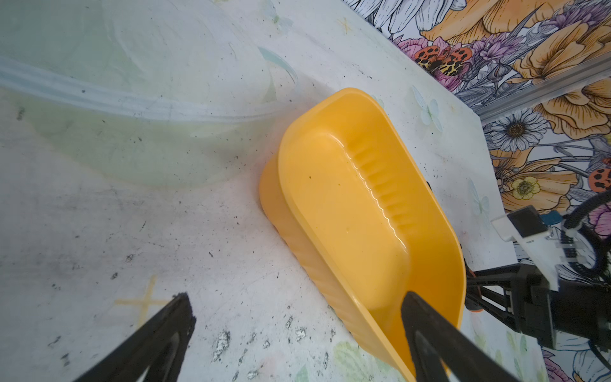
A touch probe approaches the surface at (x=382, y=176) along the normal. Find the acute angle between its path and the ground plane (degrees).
7
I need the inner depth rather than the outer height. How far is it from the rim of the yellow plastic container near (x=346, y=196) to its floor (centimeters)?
6.3
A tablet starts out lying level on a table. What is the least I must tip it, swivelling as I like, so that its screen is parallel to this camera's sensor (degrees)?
37
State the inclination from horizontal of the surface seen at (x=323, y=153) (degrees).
3
